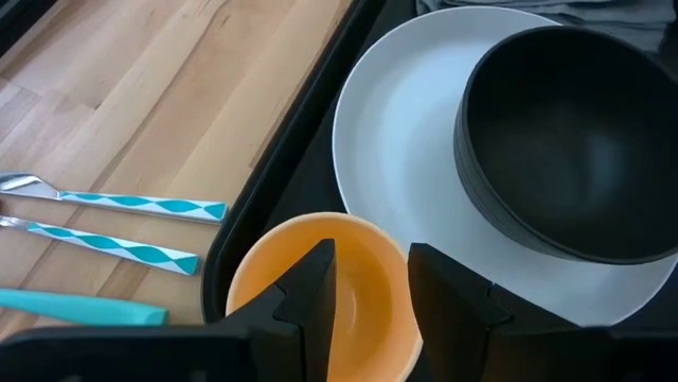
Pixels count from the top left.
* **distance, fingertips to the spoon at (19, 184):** 28 centimeters
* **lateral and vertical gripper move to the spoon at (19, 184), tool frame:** 24 centimeters left, 2 centimeters down
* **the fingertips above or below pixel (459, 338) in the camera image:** above
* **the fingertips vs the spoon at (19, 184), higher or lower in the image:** lower
